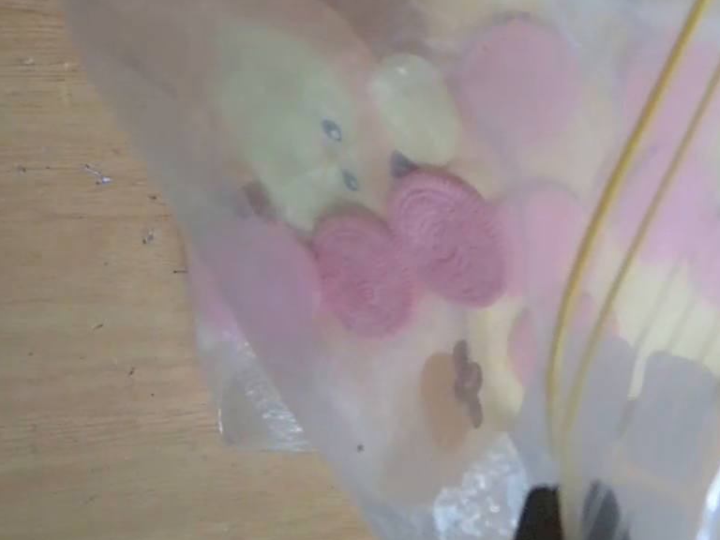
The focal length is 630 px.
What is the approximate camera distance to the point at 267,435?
26.3cm

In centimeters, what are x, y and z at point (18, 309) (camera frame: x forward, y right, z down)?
(24.7, -10.2, 0.8)

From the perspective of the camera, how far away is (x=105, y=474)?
0.272 metres

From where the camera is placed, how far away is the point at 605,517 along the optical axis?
8.3cm

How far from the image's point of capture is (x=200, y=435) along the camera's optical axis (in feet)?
0.874

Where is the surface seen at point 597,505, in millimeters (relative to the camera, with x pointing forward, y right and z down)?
(85, 32, 30)

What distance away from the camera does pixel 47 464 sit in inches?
10.61

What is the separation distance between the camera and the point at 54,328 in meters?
0.250

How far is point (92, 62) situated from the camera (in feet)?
0.682

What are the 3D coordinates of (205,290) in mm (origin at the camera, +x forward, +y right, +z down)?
(241, -48, 4)

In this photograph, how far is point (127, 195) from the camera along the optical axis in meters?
0.232

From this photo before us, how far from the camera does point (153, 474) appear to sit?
0.272 m
